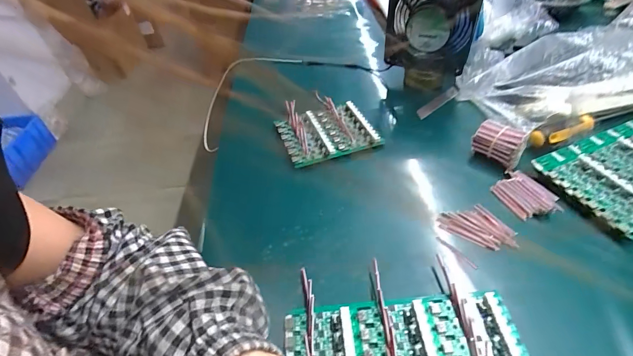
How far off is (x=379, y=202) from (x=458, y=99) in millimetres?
215

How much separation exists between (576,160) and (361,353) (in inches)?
12.61

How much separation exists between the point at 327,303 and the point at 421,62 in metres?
0.380

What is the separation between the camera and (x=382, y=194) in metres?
0.400

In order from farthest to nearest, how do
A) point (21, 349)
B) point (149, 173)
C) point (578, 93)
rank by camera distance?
1. point (149, 173)
2. point (578, 93)
3. point (21, 349)

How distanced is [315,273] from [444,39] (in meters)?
0.362

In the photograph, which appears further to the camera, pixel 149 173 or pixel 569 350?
pixel 149 173

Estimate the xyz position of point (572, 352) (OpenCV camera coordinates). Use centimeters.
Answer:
(19.8, 13.5, 26.9)

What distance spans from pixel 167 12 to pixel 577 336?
94.20 inches

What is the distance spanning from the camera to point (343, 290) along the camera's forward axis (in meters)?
0.320

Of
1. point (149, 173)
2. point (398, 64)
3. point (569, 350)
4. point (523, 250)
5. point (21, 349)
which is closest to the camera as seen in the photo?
point (21, 349)

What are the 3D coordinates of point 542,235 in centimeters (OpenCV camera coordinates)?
(22.5, 5.7, 34.6)

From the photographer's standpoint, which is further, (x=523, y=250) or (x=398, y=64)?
(x=398, y=64)

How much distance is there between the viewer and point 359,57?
2.036 feet

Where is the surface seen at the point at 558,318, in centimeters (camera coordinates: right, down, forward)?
(20.1, 11.6, 28.8)

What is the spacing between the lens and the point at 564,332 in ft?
0.918

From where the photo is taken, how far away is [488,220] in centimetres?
35.8

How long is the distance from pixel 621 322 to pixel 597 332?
24mm

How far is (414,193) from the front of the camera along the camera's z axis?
1.295ft

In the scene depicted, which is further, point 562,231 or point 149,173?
point 149,173

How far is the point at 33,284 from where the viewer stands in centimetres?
25.9

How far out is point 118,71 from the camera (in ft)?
7.022

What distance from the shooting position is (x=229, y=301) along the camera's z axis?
0.244m
